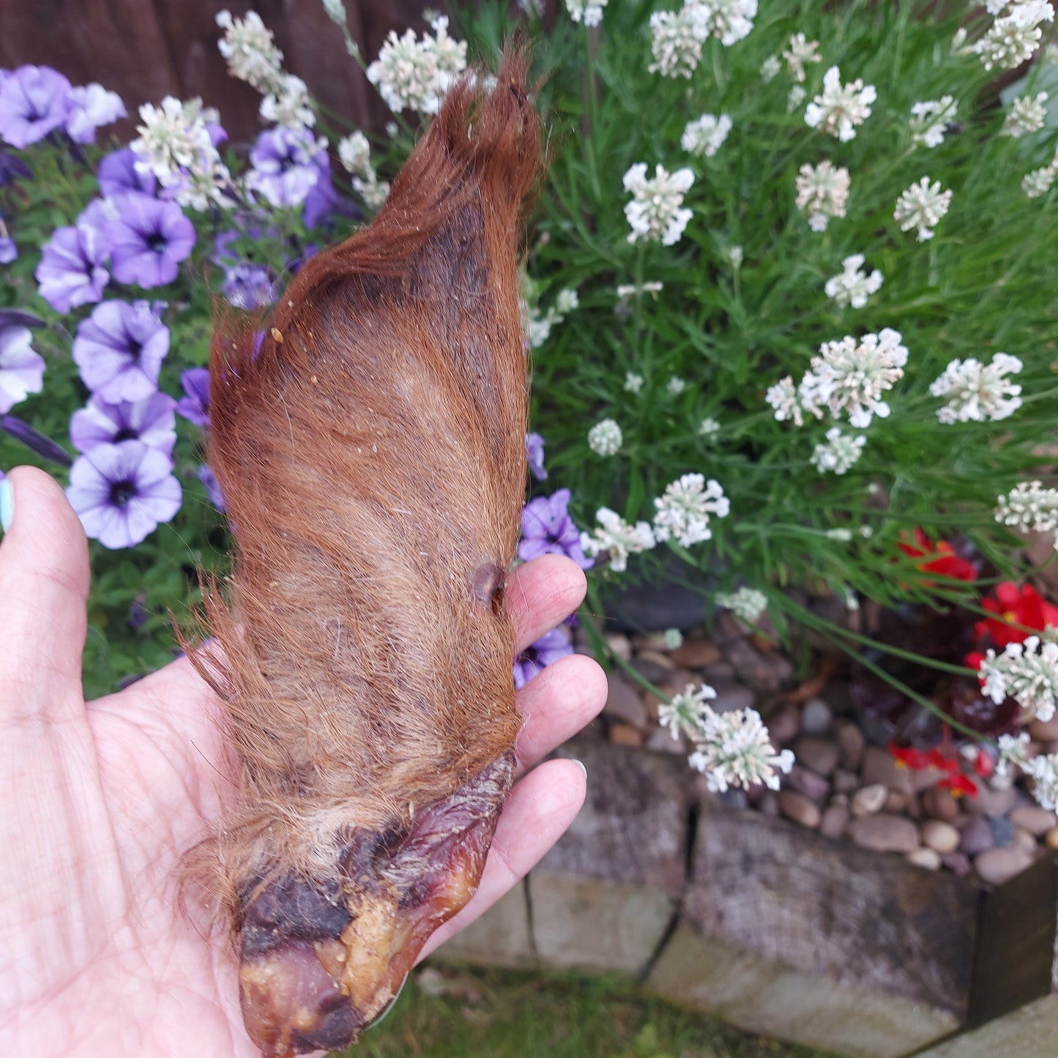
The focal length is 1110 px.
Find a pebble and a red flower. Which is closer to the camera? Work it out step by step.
Pebble: at (884, 834), depth ≈ 62.7 cm
Red flower: at (939, 558), depth ≈ 55.8 cm
Comparison: 55.8 < 62.7
Answer: red flower
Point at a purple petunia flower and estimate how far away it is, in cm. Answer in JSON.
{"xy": [123, 492], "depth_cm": 46.1}
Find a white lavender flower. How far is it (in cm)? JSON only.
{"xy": [181, 152], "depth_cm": 45.6}
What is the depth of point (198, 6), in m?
0.591
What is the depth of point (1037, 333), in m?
0.531
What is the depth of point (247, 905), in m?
0.396
